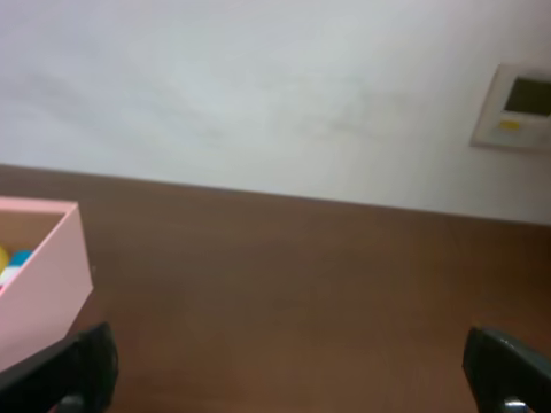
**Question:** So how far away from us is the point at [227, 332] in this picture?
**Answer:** About 368 millimeters from the camera.

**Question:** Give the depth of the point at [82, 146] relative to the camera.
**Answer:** It's roughly 622 millimeters from the lens.

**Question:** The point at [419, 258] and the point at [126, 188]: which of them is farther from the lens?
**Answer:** That would be the point at [126, 188].

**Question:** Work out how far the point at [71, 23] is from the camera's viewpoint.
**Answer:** The camera is 538 millimeters from the point at [71, 23].

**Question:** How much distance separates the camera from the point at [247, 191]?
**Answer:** That's 643 millimeters.

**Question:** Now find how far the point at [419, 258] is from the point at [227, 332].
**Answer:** Looks like 295 millimeters.

